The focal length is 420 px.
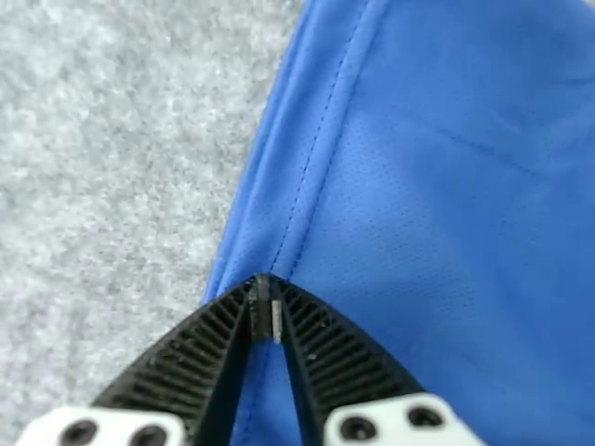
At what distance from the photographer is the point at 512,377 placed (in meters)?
0.138

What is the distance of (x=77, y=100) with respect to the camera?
0.364 ft

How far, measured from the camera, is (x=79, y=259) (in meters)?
0.119

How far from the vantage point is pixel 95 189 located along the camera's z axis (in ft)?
0.378

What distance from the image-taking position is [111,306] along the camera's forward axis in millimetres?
121

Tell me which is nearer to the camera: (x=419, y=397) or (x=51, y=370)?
(x=419, y=397)

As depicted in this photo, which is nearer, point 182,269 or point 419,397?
point 419,397

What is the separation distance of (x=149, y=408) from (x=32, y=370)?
66mm

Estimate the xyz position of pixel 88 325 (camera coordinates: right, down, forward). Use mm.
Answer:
(-57, 31, 122)

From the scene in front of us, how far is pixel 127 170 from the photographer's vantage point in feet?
0.375

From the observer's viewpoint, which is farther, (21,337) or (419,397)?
(21,337)

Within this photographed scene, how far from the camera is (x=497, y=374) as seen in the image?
0.450ft

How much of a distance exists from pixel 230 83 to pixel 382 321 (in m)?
0.083

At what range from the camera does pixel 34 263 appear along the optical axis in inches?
4.68

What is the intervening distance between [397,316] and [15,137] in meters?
0.119

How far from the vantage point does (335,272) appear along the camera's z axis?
0.414 ft

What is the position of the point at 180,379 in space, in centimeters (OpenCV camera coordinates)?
(-2.2, 3.3, 8.7)

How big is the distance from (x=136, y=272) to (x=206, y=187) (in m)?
0.032

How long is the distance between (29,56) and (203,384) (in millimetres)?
93

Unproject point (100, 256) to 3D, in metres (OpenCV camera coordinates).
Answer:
(-0.052, 0.011, 0.119)

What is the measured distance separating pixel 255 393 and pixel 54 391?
5.9 cm
